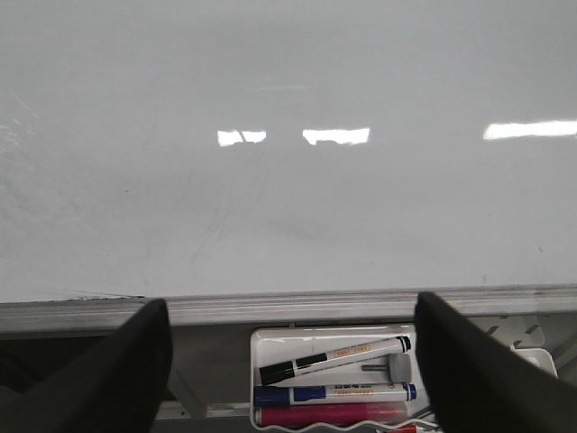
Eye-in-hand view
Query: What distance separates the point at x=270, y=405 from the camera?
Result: The depth is 0.390 metres.
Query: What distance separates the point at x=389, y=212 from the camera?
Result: The depth is 0.269 metres.
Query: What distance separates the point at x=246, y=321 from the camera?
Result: The depth is 0.281 metres.
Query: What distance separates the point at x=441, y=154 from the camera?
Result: The depth is 0.259 metres.
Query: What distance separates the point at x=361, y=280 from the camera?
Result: The depth is 0.280 metres.
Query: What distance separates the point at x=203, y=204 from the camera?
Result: The depth is 0.267 metres.
